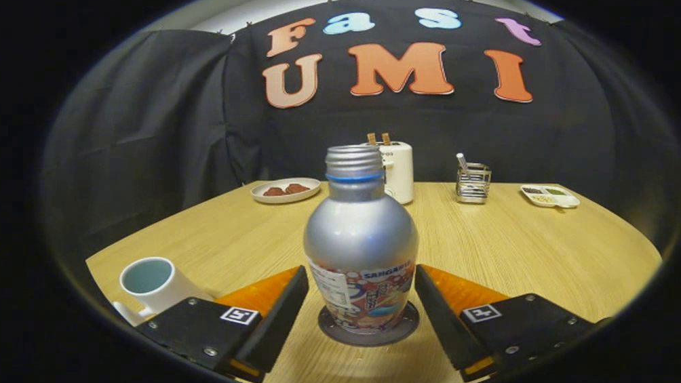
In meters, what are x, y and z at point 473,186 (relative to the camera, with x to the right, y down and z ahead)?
(0.329, -0.015, 0.470)

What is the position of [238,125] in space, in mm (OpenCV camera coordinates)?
(-520, -375, 968)

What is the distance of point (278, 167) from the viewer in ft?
3.343

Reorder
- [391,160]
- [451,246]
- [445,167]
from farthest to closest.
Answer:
1. [445,167]
2. [391,160]
3. [451,246]

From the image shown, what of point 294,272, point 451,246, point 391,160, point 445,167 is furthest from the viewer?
point 445,167

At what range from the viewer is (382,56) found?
0.688 m

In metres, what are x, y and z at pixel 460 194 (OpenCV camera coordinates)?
(0.303, 0.011, 0.492)

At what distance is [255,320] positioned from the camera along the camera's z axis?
75mm

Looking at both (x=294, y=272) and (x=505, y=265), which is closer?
(x=294, y=272)

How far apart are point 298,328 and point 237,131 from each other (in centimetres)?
106.0

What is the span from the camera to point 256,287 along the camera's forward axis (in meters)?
0.115

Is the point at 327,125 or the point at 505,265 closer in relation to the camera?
the point at 505,265

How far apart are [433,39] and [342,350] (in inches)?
40.23

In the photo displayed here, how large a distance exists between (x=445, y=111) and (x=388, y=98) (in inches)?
8.78

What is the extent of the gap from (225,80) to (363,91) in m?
0.747

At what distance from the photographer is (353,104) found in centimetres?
80.2

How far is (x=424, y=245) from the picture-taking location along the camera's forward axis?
0.323m

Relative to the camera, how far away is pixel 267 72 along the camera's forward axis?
2.905 feet

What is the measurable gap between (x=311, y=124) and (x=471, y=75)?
2.299ft

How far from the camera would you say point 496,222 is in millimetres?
359

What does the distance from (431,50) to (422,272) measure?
883 millimetres

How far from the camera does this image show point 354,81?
76.7cm
